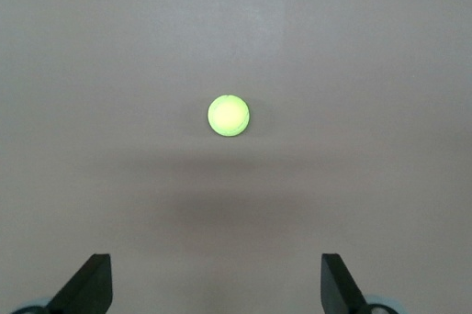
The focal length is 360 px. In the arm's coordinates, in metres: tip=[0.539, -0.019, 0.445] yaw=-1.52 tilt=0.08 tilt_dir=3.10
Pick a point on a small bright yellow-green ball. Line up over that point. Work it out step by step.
Small bright yellow-green ball: pixel (228, 115)
Going straight down, the gripper lands at: (235, 122)
Error right in the picture ≈ -0.009 m
Error up in the picture ≈ 0.010 m
Picture right, in the arm's axes = (cos(yaw), sin(yaw)) = (cos(-1.52), sin(-1.52)) = (0.051, -0.999)
Picture up, in the arm's axes = (-sin(yaw), cos(yaw)) = (0.999, 0.051)
Move = error right · picture right + error up · picture up = -0.009 · (0.051, -0.999) + 0.010 · (0.999, 0.051) = (0.010, 0.010) m
Target = tip + move = (0.539, -0.019) + (0.010, 0.010) = (0.549, -0.009) m
Distance to move = √(0.010² + 0.010²) = 0.014 m
Lined up before moving (within 0.02 m)? 0.014 < 0.02, so yes
